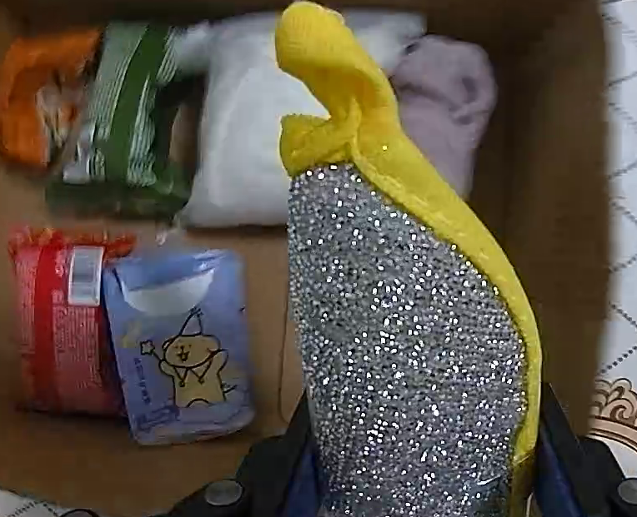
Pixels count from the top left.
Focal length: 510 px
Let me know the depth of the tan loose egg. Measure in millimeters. no tan loose egg in this image
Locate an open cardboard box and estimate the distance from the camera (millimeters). [554, 95], 232 millimetres
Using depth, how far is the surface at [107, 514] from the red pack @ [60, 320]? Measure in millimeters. roughly 112 millimetres
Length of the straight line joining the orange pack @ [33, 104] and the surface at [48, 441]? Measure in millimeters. roughly 178 millimetres
